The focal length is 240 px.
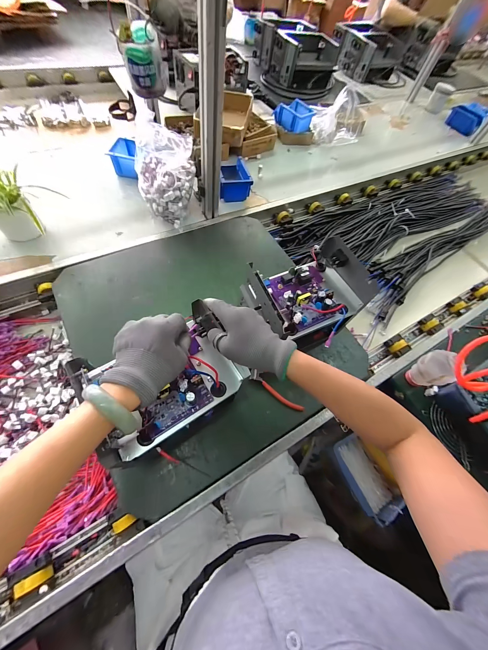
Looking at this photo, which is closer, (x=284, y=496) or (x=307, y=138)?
(x=284, y=496)

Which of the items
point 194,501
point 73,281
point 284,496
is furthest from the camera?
point 73,281

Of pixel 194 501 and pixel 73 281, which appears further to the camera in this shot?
pixel 73 281

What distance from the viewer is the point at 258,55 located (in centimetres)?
131.9

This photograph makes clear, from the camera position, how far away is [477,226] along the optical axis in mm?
1028

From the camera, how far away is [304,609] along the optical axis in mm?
208

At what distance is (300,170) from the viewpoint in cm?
104.0

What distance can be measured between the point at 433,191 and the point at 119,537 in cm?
158.2

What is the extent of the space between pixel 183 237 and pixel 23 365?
0.505 metres

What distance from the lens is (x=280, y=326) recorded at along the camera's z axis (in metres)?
0.390

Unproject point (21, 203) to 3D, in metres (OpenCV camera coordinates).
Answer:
(-0.528, -0.288, 0.576)

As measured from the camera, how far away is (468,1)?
4.128ft

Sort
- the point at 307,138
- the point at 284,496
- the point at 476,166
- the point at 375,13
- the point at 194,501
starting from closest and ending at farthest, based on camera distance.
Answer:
the point at 194,501, the point at 284,496, the point at 307,138, the point at 476,166, the point at 375,13

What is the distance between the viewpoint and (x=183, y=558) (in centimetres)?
46.0

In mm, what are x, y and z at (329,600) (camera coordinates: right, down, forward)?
(74, 238, 210)

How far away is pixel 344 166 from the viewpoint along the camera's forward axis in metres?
1.116

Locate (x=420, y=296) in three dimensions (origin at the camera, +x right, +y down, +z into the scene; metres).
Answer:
(0.778, -0.125, 1.071)

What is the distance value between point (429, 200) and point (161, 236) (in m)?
1.117

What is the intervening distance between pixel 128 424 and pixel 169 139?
0.689 m

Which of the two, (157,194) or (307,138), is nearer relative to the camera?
(157,194)

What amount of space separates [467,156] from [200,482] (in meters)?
1.857

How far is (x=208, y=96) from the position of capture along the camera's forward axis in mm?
499

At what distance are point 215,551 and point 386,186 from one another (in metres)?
1.329
